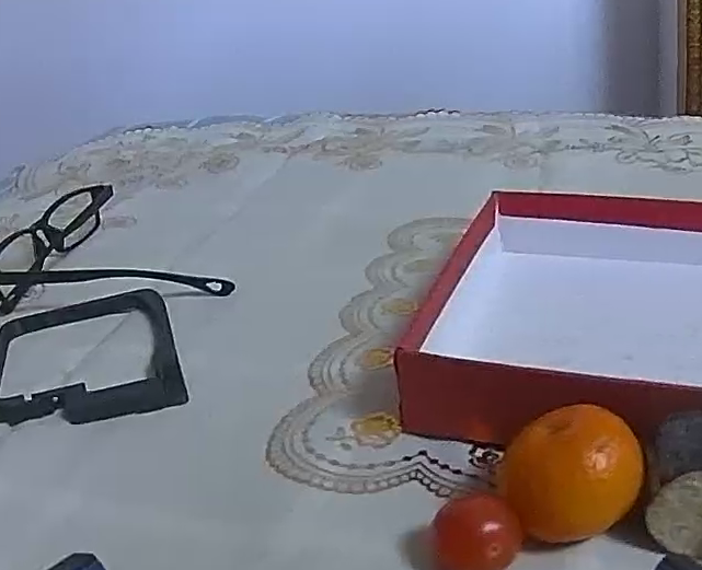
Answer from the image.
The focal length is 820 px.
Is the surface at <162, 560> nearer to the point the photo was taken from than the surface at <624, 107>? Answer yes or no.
yes
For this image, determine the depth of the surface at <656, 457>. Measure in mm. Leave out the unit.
228
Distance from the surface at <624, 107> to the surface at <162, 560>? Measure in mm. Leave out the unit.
957
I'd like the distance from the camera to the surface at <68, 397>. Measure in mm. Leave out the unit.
327
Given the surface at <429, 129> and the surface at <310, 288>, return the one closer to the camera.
surface at <310, 288>
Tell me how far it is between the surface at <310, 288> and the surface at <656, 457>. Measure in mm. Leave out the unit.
233
